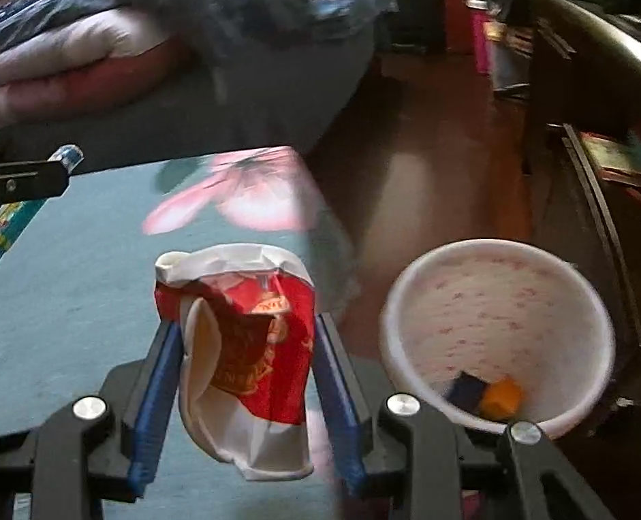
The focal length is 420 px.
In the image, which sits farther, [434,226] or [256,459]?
[434,226]

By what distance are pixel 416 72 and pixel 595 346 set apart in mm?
2215

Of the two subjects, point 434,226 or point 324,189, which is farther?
point 324,189

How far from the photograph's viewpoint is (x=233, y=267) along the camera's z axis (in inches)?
4.55

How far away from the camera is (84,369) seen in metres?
0.227

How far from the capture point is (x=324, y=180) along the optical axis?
1391 millimetres

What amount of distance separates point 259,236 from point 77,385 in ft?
0.570

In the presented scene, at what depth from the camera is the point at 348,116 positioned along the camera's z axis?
1781mm

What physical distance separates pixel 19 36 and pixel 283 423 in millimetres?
906

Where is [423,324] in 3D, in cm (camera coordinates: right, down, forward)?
(11.6, 7.2, 45.7)

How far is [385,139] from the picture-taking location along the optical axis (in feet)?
5.251

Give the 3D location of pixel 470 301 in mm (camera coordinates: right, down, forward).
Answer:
(175, 50, 465)

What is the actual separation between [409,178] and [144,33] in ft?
3.387

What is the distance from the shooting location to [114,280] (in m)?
0.291

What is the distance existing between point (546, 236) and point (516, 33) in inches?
40.74

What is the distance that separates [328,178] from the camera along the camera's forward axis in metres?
1.407

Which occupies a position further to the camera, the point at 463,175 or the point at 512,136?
the point at 512,136

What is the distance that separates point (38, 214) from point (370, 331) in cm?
72.2

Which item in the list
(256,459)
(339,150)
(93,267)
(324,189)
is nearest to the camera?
(256,459)

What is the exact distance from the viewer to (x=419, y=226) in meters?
1.188

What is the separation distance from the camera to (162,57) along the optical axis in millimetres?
562

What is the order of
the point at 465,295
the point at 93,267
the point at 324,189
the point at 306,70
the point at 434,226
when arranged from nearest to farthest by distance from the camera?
the point at 93,267, the point at 465,295, the point at 306,70, the point at 434,226, the point at 324,189

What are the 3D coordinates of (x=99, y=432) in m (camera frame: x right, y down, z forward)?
(-0.040, 0.034, 0.067)
